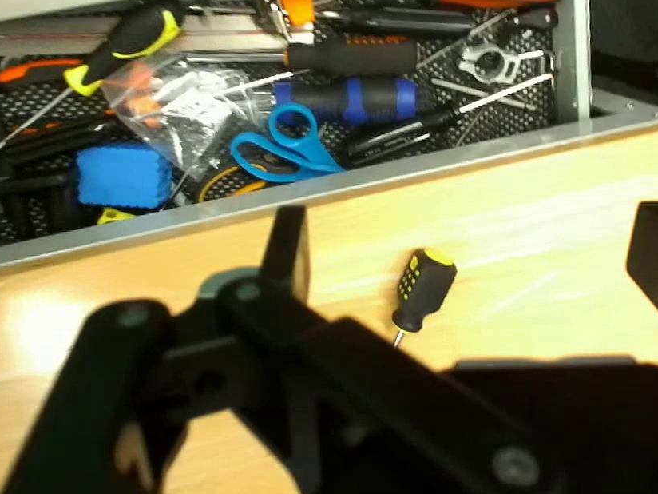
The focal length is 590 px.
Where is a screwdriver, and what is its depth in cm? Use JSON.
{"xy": [425, 289], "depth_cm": 40.9}
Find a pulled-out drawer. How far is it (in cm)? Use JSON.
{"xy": [578, 33], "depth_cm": 48.2}
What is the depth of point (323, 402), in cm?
8.6
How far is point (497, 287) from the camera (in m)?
0.431
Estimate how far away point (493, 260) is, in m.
0.425
